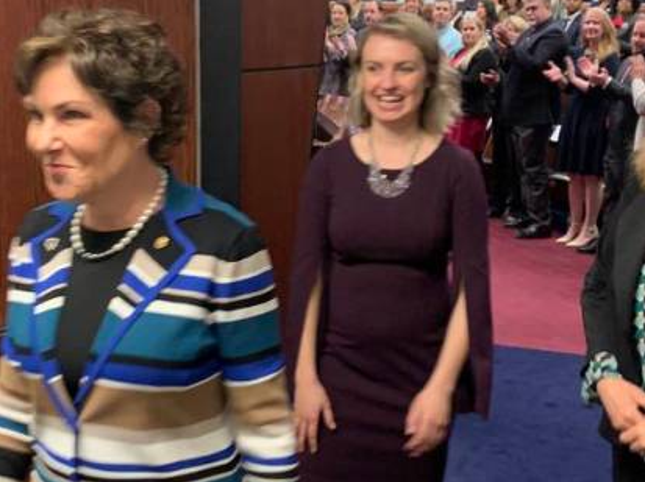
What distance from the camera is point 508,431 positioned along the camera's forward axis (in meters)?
4.17

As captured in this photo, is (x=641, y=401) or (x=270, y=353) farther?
(x=641, y=401)

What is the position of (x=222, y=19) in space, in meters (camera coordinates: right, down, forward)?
(-0.24, -0.54, 2.59)

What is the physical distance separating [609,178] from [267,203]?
4.33m

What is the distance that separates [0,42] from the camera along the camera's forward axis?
203 cm

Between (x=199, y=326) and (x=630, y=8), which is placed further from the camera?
(x=630, y=8)

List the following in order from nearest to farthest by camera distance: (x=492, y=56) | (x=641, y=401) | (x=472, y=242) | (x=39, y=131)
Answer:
1. (x=39, y=131)
2. (x=641, y=401)
3. (x=472, y=242)
4. (x=492, y=56)

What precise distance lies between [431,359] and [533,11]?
5553 mm

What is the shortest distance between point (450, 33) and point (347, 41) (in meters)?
0.89

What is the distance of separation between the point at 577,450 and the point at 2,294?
2570mm

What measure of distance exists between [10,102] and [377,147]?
0.80 metres

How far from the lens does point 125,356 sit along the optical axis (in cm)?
132

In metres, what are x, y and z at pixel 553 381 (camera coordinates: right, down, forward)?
(1.02, 0.62, 4.75)

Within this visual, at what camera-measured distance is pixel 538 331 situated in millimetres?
5527

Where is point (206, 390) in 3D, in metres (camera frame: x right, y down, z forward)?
(-0.15, 0.20, 1.39)

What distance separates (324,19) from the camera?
3045 mm

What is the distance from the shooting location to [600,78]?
274 inches

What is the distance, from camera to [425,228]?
2.30m

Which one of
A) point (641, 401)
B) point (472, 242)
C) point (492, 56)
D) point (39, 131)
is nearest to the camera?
point (39, 131)

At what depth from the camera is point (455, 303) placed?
2.35m

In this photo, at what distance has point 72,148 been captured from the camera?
1.32 m

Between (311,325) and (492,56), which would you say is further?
(492,56)

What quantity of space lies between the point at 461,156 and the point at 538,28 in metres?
5.38
